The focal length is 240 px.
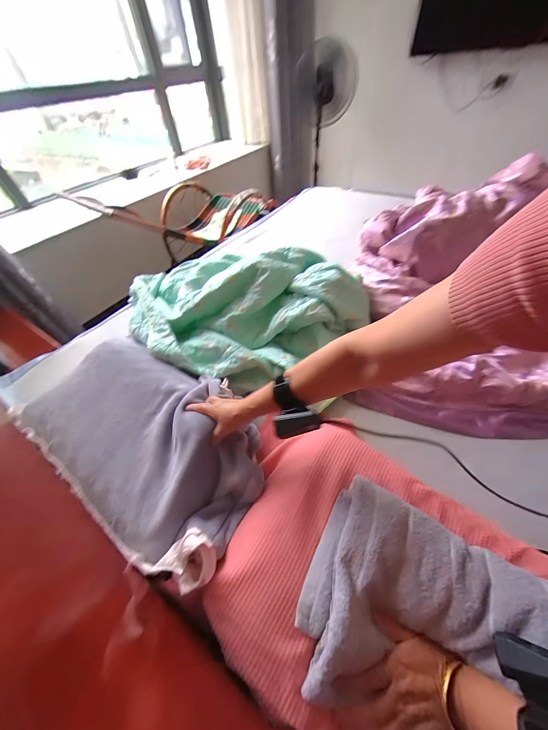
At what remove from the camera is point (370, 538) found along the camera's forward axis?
0.328m

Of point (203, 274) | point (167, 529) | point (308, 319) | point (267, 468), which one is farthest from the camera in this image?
point (203, 274)

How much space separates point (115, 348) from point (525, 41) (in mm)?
2755

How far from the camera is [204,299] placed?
66.3cm

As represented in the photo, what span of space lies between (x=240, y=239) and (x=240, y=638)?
1280 mm

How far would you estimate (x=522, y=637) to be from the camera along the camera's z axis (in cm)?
26.8

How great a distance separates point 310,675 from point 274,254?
78.6cm

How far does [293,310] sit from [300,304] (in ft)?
0.094

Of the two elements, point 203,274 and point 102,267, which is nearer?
point 203,274

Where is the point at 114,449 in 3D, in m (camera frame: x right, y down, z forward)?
(-0.316, 0.168, 0.485)

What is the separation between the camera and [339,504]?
38.4cm

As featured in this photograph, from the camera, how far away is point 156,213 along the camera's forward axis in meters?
1.557

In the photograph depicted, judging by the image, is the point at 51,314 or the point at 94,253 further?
the point at 94,253

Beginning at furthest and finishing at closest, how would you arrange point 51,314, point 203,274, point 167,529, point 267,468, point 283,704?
1. point 51,314
2. point 203,274
3. point 267,468
4. point 167,529
5. point 283,704

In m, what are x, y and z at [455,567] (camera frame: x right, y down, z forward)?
(0.234, 0.260, 0.314)

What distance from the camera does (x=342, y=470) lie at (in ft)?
1.422

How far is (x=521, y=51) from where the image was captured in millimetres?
1404

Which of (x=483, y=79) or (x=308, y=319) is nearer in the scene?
(x=308, y=319)

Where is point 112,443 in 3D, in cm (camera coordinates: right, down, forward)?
(-32.6, 15.9, 49.4)

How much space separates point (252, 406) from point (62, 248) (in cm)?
174.2

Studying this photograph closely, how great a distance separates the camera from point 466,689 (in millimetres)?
272

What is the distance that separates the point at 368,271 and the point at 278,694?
2.977ft

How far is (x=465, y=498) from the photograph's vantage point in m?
0.491
